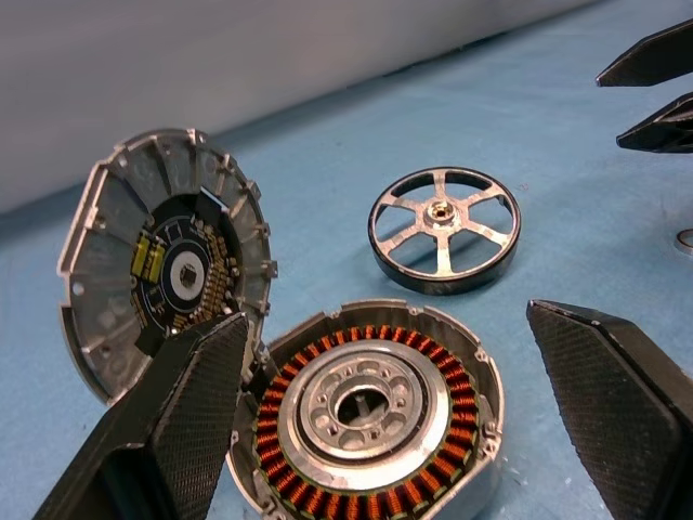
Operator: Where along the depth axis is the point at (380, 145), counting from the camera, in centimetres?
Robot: 41.7 cm
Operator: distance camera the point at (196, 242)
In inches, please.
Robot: 5.6 in
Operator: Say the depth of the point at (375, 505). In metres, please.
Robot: 0.125 m
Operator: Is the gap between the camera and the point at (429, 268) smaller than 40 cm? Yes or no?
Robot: yes
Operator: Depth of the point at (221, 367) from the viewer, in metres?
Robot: 0.087 m
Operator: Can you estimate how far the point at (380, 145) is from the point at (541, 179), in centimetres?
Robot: 16.2 cm
